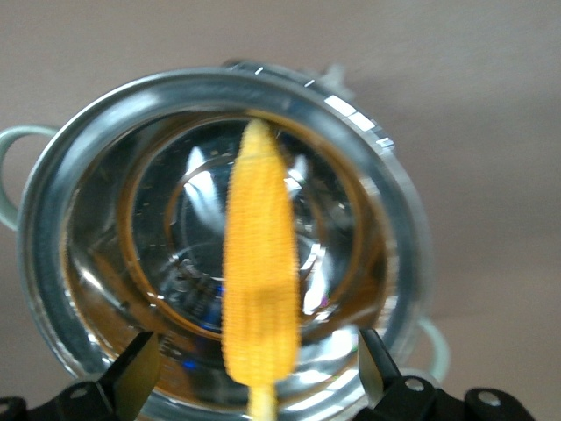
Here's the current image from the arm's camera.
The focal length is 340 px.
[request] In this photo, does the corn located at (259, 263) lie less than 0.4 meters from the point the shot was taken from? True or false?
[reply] True.
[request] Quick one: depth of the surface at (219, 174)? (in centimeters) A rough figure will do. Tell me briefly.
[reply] The surface at (219, 174) is at a depth of 28 centimeters.
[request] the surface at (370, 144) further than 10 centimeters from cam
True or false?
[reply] True.
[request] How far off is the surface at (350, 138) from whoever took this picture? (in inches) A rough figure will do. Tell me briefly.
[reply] Measured from the camera, the surface at (350, 138) is 7 inches away.
